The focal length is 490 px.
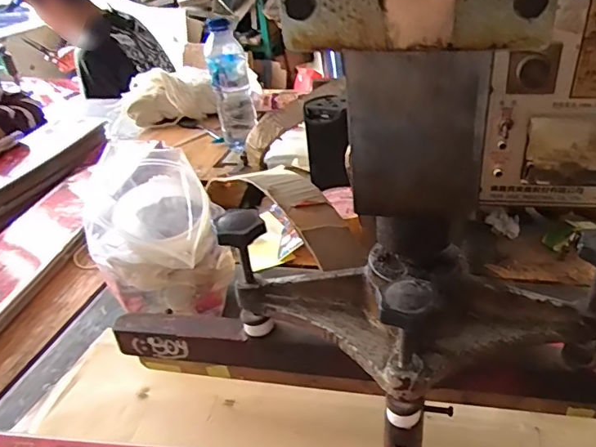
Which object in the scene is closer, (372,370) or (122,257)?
(372,370)

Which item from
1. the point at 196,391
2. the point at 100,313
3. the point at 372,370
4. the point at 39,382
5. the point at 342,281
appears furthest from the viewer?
the point at 100,313

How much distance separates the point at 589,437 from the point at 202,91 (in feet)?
3.23

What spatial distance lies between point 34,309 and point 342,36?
533 mm

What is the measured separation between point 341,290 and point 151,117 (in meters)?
0.91

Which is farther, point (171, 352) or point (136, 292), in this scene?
point (136, 292)

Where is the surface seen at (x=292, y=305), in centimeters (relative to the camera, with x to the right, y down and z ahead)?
(-0.3, 5.9, 35.2)

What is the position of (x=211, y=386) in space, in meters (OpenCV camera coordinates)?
(-0.077, 0.150, 0.452)

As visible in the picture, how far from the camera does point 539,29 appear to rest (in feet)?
0.65

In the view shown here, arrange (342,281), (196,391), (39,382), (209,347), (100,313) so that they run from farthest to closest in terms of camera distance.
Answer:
(100,313) → (39,382) → (196,391) → (209,347) → (342,281)

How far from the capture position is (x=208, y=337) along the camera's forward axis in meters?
0.39

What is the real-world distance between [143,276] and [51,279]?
0.23 metres

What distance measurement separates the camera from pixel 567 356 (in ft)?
1.04

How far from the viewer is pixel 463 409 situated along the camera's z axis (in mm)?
385

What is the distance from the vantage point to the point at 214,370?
0.43 m

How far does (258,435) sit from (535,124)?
1.338 feet

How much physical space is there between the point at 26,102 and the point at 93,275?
853mm

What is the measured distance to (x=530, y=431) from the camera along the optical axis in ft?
1.20

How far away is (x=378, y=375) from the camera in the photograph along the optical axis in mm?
291

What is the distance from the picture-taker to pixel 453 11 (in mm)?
204

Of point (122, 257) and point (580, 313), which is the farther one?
point (122, 257)

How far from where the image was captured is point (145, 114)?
1116mm

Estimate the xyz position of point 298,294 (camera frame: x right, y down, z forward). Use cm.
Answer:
(0.2, 5.1, 35.0)
